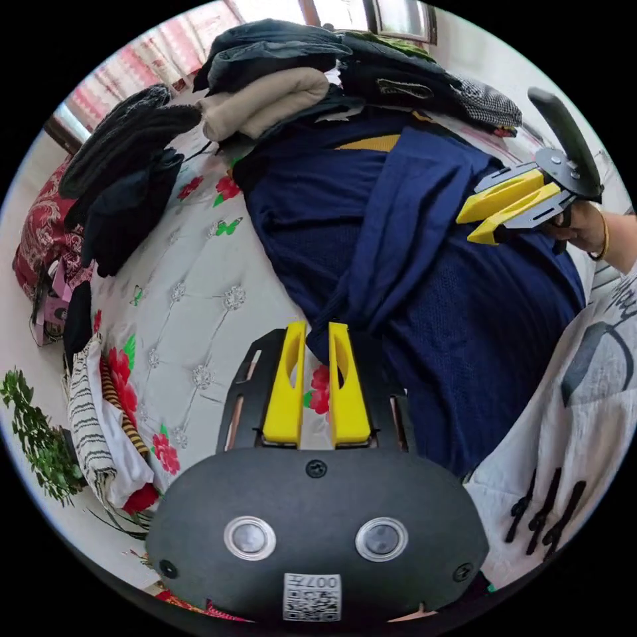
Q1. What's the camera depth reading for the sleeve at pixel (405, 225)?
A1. 0.196 m

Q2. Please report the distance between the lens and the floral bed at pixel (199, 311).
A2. 0.240 m

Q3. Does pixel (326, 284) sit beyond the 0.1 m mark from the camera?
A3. yes

